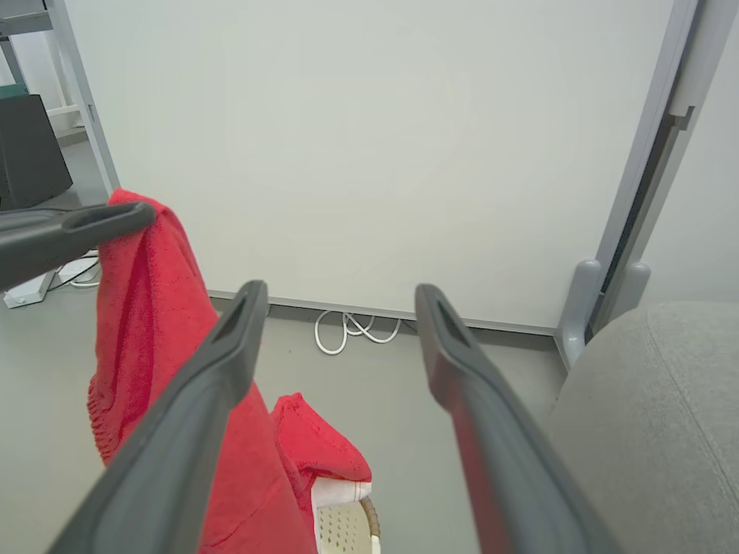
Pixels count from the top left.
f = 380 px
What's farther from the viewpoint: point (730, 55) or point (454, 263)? Point (454, 263)
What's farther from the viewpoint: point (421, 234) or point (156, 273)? Point (421, 234)
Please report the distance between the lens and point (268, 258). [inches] Roughly 32.2 inches
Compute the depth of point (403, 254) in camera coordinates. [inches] Roughly 29.6 inches
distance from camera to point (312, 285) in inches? Roughly 32.9 inches
